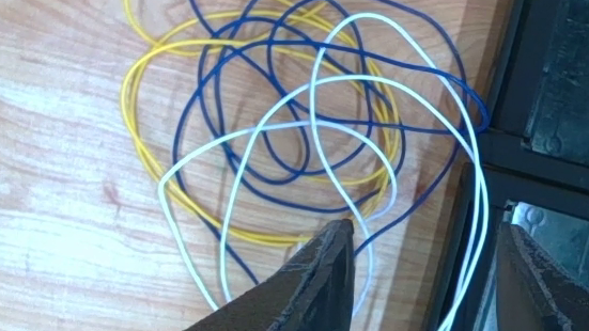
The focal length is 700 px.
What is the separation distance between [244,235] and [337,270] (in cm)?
19.7

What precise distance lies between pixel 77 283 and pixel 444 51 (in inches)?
7.39

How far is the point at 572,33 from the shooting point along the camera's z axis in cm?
31.9

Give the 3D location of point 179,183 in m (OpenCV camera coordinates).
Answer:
(-0.046, 0.007, 0.304)

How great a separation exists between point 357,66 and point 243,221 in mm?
85

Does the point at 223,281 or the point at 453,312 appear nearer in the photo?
the point at 453,312

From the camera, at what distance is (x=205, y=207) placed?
312 mm

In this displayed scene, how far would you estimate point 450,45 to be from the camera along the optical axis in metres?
0.317

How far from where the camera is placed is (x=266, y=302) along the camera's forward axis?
100 mm

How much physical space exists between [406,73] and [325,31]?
0.042 m

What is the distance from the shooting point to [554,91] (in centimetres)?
32.1

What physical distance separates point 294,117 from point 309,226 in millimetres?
50

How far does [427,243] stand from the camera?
32.7 cm

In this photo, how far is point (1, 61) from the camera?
0.296 meters

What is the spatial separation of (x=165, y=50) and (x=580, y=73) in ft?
0.633

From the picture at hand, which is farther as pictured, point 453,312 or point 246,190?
point 246,190

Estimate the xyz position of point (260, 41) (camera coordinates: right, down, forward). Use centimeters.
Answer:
(-1.2, -4.9, 27.8)

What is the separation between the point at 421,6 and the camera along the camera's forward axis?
314mm

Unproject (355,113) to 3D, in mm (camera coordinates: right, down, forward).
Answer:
(28, -24, 317)

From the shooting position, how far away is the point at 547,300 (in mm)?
93

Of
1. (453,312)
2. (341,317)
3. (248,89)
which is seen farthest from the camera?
(248,89)

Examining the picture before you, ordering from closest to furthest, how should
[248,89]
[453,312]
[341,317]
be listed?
[341,317], [453,312], [248,89]

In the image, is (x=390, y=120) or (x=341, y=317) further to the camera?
(x=390, y=120)
